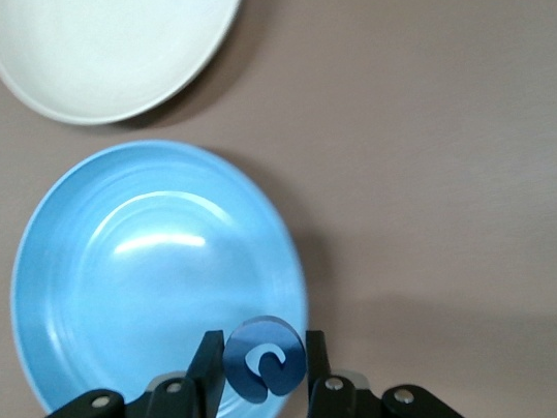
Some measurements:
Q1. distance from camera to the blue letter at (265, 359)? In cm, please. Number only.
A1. 14.7

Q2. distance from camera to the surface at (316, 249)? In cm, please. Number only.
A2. 24.6

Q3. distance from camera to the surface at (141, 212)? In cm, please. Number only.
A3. 27.3

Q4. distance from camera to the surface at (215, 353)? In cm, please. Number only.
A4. 14.3

